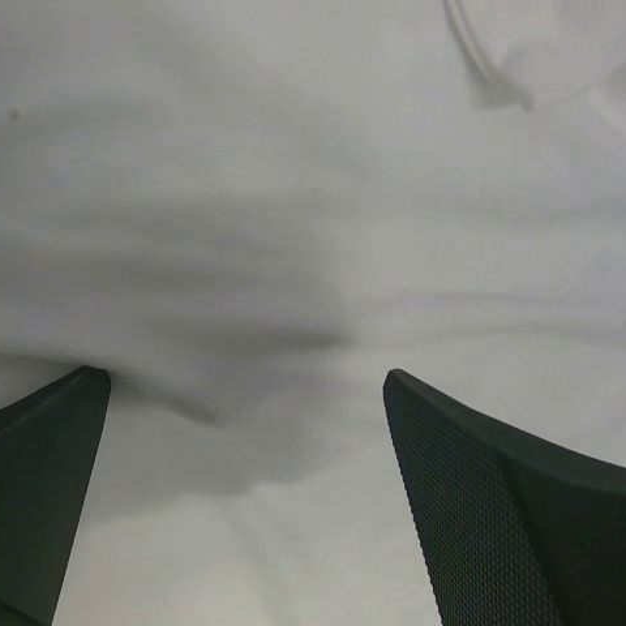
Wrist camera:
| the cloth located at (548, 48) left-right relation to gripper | right |
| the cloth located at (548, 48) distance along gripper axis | 8.1 centimeters |
